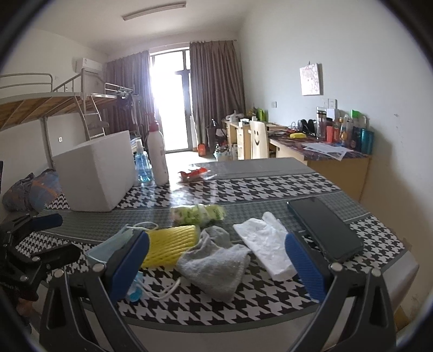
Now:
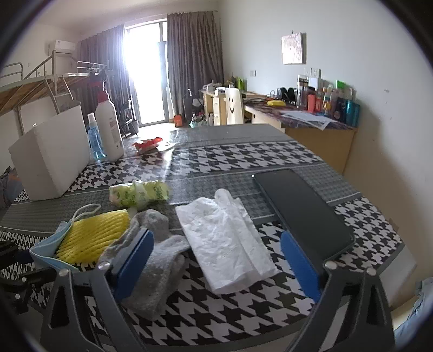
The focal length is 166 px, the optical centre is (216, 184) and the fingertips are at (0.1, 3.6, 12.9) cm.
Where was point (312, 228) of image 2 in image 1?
[333, 238]
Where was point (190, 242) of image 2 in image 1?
[251, 247]
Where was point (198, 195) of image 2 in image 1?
[247, 217]
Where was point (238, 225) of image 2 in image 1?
[283, 236]
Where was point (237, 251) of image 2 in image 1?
[285, 251]
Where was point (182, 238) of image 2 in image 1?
[243, 246]
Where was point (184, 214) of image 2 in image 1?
[241, 229]
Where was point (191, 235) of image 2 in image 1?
[250, 243]
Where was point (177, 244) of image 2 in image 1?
[242, 248]
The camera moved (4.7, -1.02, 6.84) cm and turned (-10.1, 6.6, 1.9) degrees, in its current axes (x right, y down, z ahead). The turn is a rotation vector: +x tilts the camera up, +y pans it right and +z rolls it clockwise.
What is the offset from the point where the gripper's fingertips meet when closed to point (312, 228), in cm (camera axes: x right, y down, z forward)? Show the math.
Match in image 1: (333, 238)
Lens distortion: too large to triangulate
Estimated depth: about 15.5 cm
Right of the camera: about 10.4 cm
Down from the camera: about 4.8 cm
From the fingertips = (right, down, depth) - fingertips = (10.4, 4.8, 15.5) - (0.1, 3.6, 12.9) = (10.3, 1.2, 2.6) cm
Between the fingers? no
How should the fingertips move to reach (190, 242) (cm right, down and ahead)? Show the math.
Match in image 1: (251, 247)
Lens distortion: too large to triangulate
Estimated depth: about 14.8 cm
Right of the camera: about -2.4 cm
Down from the camera: about 5.4 cm
From the fingertips = (right, down, depth) - fingertips = (-2.4, 5.4, 14.8) - (0.1, 3.6, 12.9) = (-2.5, 1.8, 1.9) cm
Between the fingers? no
